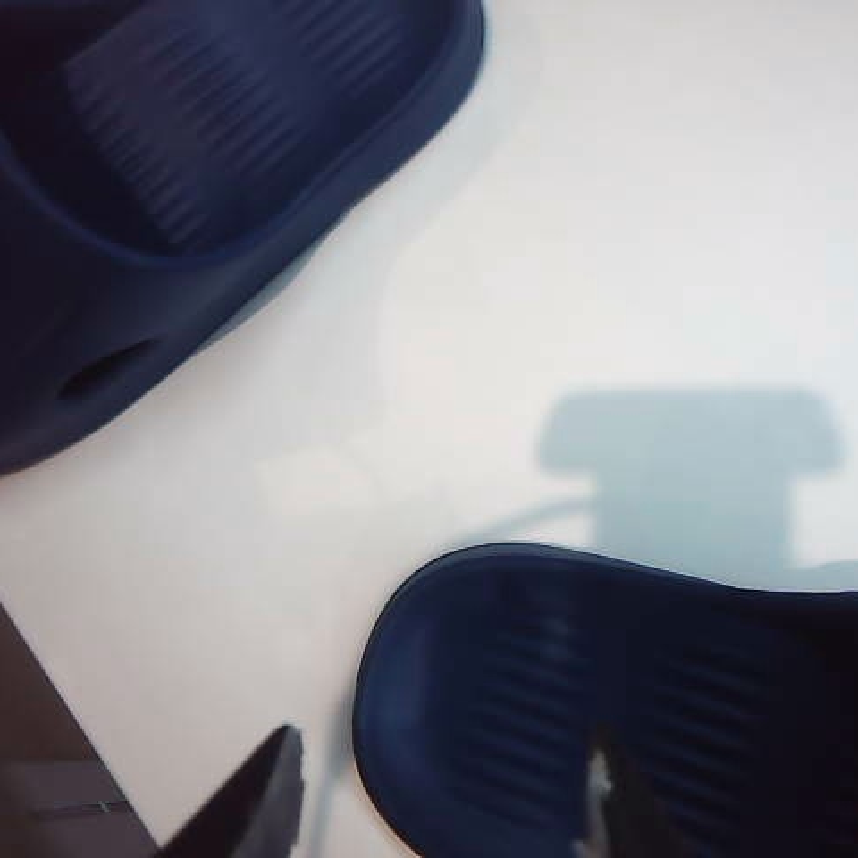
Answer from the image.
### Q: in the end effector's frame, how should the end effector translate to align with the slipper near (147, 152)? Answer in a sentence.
You point straight at the slipper near (147, 152) after moving 0.117m to the left and 0.019m up.

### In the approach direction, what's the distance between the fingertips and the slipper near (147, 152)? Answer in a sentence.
The approach depth from the fingertips to the slipper near (147, 152) is about 0.209m.

